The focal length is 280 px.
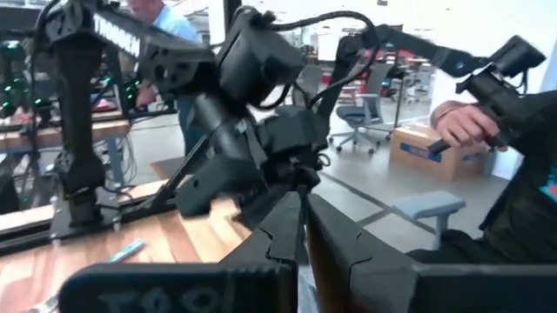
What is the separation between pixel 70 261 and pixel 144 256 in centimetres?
13.4

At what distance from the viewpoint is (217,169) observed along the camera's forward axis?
215mm

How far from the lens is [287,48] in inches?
10.99

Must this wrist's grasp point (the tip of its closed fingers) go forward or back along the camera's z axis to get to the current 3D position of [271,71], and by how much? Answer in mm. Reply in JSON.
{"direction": "forward", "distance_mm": 155}

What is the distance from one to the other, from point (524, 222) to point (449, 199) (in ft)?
1.203

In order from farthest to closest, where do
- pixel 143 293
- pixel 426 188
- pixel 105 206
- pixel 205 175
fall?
pixel 426 188 → pixel 105 206 → pixel 205 175 → pixel 143 293

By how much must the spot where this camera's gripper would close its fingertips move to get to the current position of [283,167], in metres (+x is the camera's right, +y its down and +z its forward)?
(-0.007, -0.010, 0.182)

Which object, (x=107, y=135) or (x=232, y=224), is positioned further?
(x=107, y=135)

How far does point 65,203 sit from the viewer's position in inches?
26.03

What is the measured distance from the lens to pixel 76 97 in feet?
1.560

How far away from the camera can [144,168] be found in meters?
2.829

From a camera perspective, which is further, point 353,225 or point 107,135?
point 107,135

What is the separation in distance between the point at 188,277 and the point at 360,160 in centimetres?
333.7

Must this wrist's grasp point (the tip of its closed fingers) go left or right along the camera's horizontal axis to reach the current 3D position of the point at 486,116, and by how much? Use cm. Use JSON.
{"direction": "right", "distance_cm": 34.8}

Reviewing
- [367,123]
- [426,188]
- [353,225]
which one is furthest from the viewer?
[367,123]

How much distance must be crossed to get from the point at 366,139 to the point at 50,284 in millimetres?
3496

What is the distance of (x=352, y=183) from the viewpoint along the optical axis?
2.715 m

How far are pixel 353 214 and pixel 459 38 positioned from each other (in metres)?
2.355

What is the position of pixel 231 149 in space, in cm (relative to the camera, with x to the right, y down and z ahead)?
(-4.9, -1.0, 28.2)

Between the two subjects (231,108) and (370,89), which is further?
(370,89)

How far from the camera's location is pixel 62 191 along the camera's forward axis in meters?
0.556

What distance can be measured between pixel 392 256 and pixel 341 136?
366.9cm

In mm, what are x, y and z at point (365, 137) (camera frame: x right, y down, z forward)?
(1092, -272, 3634)

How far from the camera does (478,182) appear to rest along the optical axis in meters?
2.736

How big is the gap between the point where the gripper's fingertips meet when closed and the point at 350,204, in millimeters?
2328

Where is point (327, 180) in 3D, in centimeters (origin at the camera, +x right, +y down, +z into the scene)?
(46.2, 21.0, 275.8)

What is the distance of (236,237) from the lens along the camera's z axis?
22.92 inches
